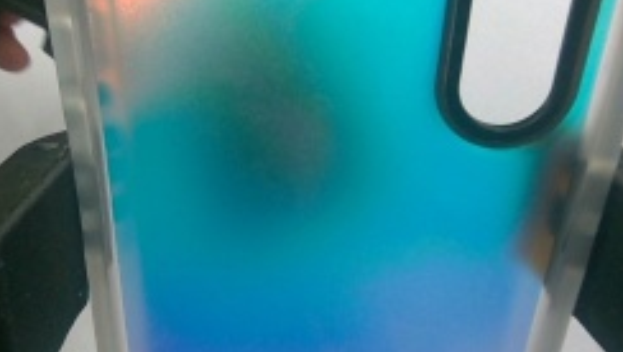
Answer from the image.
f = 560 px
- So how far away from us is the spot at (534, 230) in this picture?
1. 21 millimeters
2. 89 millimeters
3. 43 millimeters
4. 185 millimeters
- 2
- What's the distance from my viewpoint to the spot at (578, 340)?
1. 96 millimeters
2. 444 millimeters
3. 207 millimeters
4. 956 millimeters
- 3
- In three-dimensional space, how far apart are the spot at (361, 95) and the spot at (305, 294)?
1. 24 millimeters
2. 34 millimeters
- 2
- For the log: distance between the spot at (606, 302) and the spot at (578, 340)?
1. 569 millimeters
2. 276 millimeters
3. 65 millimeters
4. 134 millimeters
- 4
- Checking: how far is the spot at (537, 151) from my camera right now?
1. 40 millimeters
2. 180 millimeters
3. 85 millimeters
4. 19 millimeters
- 3
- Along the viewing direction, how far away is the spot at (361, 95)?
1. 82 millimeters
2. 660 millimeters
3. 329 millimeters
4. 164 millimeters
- 1
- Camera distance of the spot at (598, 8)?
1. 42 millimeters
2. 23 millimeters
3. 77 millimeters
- 3
